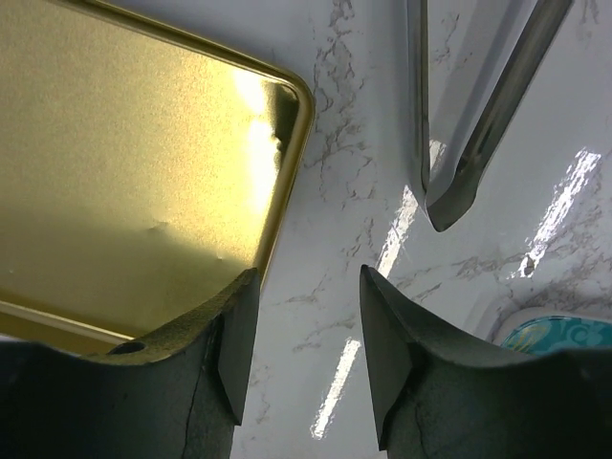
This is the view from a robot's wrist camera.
Which sits closer to the camera, the surface at (323, 37) or the surface at (216, 252), in this frame?
Answer: surface at (323, 37)
In this picture, how far from the camera is the surface at (426, 370) (m)? Digits only.
Answer: 0.064
Give me the range from the camera to the surface at (556, 241). (Unit: m) Digits only.
Answer: 0.184
How far off is the surface at (426, 370) from the surface at (313, 136) (m)? Digits only.
Answer: 0.122
Range to the surface at (313, 136) (m)? Digits only.
Answer: 0.166
How far is the surface at (323, 37) to the surface at (410, 77) (m)? Digits only.
Answer: 0.039
camera distance: the surface at (410, 77) less than the surface at (210, 255)?
Answer: yep
